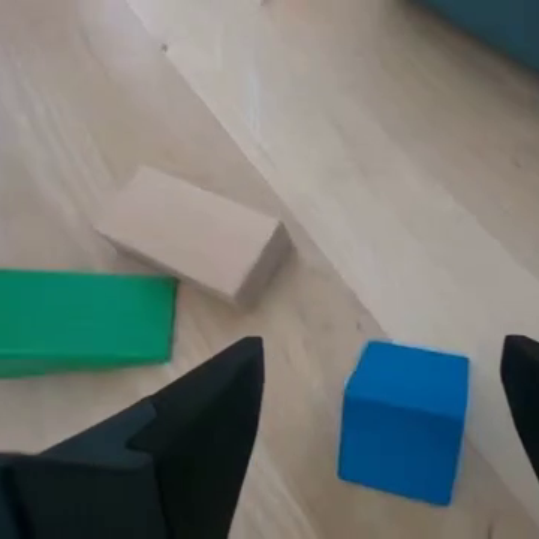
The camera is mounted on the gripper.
If you extend the line from the green block near [54, 321] through the blue block near [407, 388] beyond the blue block near [407, 388], does it keep heading left or right horizontally? Answer: Right
To pan the camera from the blue block near [407, 388] toward the green block near [54, 321], which way should it not turn, right or left? Answer: Right
Which is nearer to bumping into the top border of the picture: the blue block near [407, 388] or the tan block near [198, 234]? Answer: The tan block
Reading the photo as a north-up map, which of the blue block near [407, 388] or the tan block near [198, 234] would you reach first when walking in from its southern edge? Answer: The blue block
